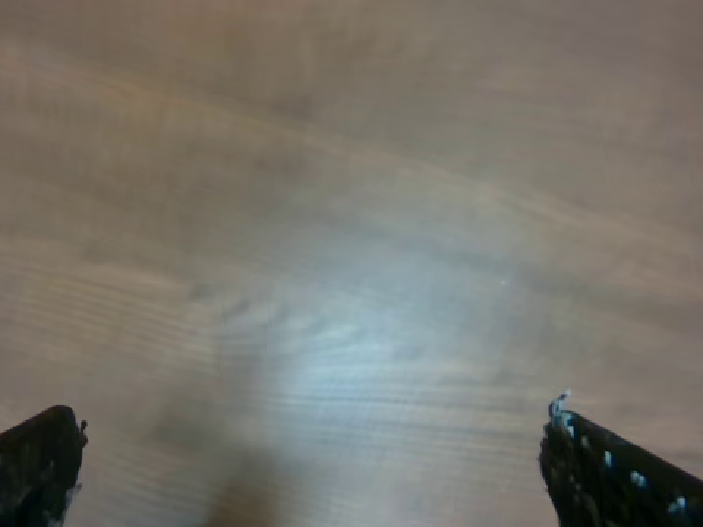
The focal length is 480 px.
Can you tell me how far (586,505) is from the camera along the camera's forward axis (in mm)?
86

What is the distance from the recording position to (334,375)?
36.8 centimetres

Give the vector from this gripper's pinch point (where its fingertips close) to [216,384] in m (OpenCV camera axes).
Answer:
(-0.094, 0.057, 0.258)

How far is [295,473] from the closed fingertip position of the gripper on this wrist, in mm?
281

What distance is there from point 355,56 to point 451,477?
1.215 feet

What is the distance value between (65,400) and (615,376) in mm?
432

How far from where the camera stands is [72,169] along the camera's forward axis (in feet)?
1.23

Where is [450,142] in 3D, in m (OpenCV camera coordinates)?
(0.088, -0.109, 0.435)

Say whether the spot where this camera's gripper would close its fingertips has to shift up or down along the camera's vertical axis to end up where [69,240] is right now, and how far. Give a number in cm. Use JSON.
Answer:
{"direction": "up", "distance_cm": 5.2}

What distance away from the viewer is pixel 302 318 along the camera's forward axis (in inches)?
14.77

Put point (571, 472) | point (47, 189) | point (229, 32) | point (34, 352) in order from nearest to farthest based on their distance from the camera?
point (571, 472), point (34, 352), point (47, 189), point (229, 32)

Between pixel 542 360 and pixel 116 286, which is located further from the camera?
pixel 542 360

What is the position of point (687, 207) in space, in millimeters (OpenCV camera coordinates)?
(306, -52, 456)

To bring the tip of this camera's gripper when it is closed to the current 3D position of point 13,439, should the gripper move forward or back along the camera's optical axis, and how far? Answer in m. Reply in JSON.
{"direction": "back", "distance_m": 0.023}

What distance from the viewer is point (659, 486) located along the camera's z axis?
6.8 cm

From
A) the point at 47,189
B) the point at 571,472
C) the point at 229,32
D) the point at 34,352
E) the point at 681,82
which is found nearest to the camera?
the point at 571,472

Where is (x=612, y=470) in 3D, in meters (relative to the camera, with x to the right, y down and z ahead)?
(0.041, 0.032, 0.077)

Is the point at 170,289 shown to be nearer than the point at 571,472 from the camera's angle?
No

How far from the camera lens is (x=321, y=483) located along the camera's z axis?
34.8 cm

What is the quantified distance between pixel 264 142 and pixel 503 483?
33.4 cm

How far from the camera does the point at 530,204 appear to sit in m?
0.43

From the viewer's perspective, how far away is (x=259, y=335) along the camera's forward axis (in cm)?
36.7

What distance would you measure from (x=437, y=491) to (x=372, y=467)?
0.169 ft

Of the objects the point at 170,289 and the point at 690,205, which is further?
the point at 690,205

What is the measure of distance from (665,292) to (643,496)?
16.82 inches

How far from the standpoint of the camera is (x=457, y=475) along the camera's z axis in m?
0.37

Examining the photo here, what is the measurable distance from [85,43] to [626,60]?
514 millimetres
